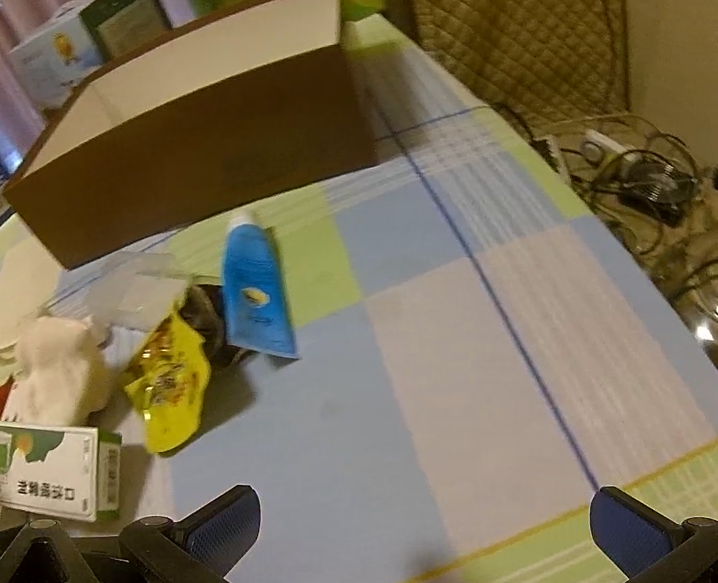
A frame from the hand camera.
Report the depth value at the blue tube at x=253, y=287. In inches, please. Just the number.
13.3
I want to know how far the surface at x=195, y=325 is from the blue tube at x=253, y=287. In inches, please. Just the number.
2.0
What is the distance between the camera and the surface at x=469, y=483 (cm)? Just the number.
23.1
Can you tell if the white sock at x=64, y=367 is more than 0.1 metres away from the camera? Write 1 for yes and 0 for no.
1
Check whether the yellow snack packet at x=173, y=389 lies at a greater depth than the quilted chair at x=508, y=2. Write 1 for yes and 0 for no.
0
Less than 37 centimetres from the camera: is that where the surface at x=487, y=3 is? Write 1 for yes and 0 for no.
0
